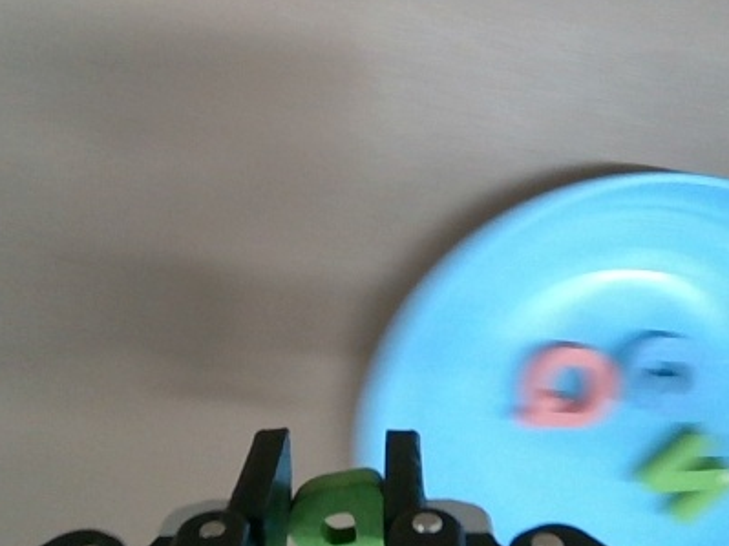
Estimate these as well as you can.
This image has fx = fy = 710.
Give the depth of the spot at (296, 364) relative to the camera. In cm, please. Number only. 26.9
Give the depth of the spot at (17, 41) relative to the camera. In cm, please. Number only. 23.7
Give the depth of the spot at (253, 534) relative to the camera. In cm, please. Number only. 12.7
Give the depth of the spot at (35, 391) relative to the camera. In cm, please. Number only. 26.9
Give the depth of the spot at (598, 528) relative to the camera. In cm, please. Number only. 28.2
Give the depth of the spot at (483, 117) relative to the camera. In cm, please. Number only. 24.6
Camera-to-spot at (236, 285) range (cm)? Number only. 26.0
Please determine how far apart the spot at (253, 534) and the spot at (35, 391) are. In cm, please. Number only. 17.5
